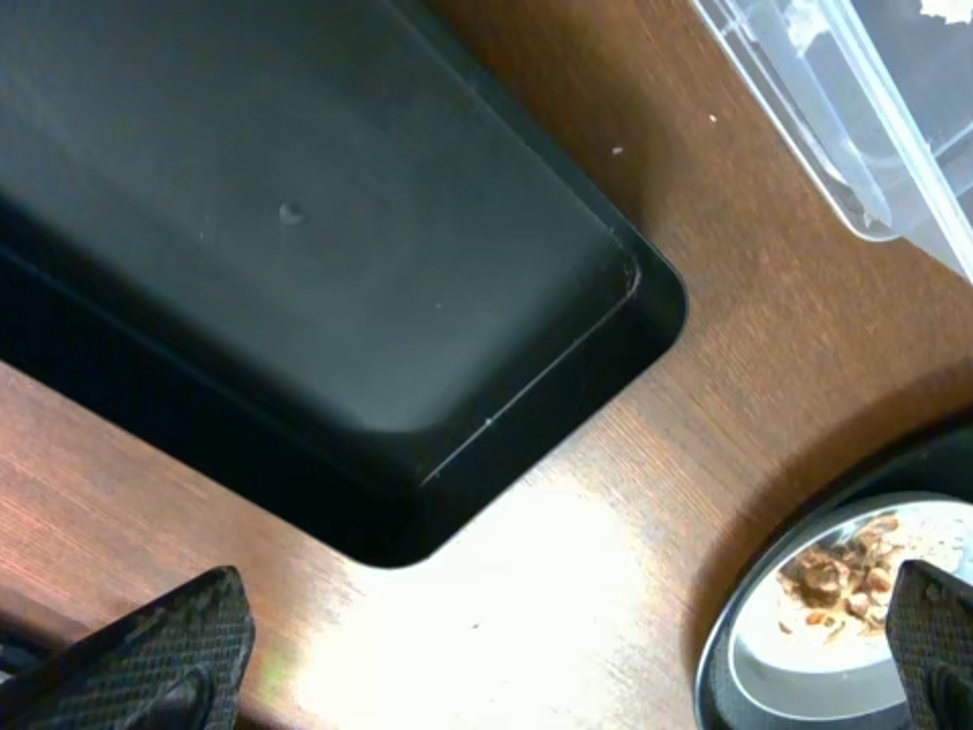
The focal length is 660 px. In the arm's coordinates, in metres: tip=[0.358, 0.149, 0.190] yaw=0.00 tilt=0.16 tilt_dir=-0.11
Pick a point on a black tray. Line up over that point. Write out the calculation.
Black tray: pixel (274, 242)
Going straight down, the gripper lands at: (501, 233)
Gap right in the image: about -0.088 m
Gap up in the image: about 0.000 m
Image right, in the arm's axes = (cos(yaw), sin(yaw)) = (cos(0.00), sin(0.00)) = (1.000, 0.000)
Image up, in the arm's axes = (-sin(yaw), cos(yaw)) = (0.000, 1.000)
Move = gap right * image right + gap up * image up = -0.088 * (1.000, 0.000) + 0.000 * (0.000, 1.000) = (-0.088, 0.000) m
New position = tip + move = (0.358, 0.149) + (-0.088, 0.000) = (0.270, 0.149) m
Distance to move = sqrt((-0.088)^2 + 0.000^2) = 0.088 m
Lined up to begin with (within 0.02 m)? 0.088 >= 0.02, so no
